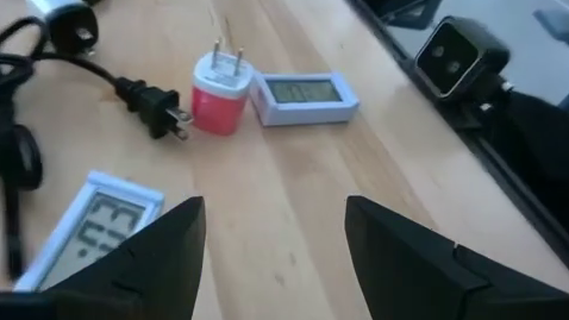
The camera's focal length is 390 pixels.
Estimate the physical length of the pink-and-white plug from the picture. (Unit: cm) No need to be exact. Return JSON. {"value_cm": 4}
Estimate the distance between the camera and the pink-and-white plug. (Unit: cm) No need to be exact. Return JSON. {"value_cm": 20}
the pink-and-white plug, width
(Unit: cm) No need to be exact. Return JSON. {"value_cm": 3}
